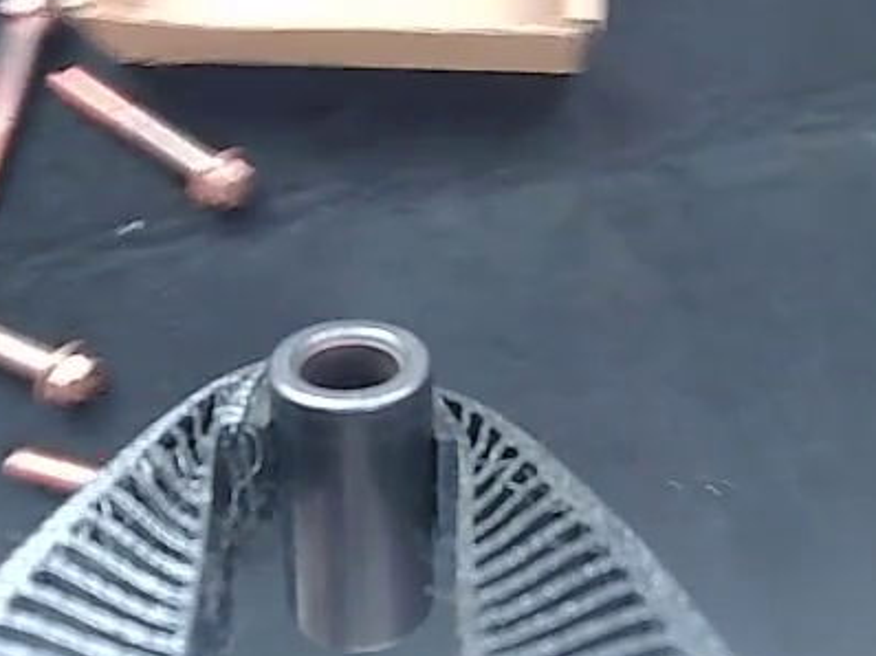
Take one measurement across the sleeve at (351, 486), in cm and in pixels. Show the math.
Real size ≈ 4.3 cm
Edge pixels: (351, 322), (351, 650)
Size in pixels = 650 - 322 = 328 px
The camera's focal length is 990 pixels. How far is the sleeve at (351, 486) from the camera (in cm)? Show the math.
Distance = focal length * real size / size in pixels = 990 * 4.3 / 328 = 13.0 cm
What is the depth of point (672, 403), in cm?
30.0
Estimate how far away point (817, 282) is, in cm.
30.2
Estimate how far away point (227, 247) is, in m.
0.322
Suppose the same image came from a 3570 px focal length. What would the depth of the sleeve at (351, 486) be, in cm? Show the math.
Distance = focal length * real size / size in pixels = 3570 * 4.3 / 328 = 46.8 cm
